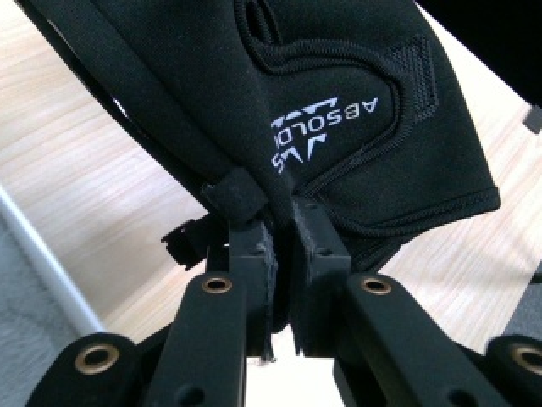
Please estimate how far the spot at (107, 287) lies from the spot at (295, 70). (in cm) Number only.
20
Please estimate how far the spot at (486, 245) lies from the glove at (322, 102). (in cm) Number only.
33
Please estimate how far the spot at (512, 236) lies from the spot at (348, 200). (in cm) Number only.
34
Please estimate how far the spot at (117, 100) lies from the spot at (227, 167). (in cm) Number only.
3
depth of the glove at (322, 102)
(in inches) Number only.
4
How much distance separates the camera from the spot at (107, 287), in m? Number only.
0.24
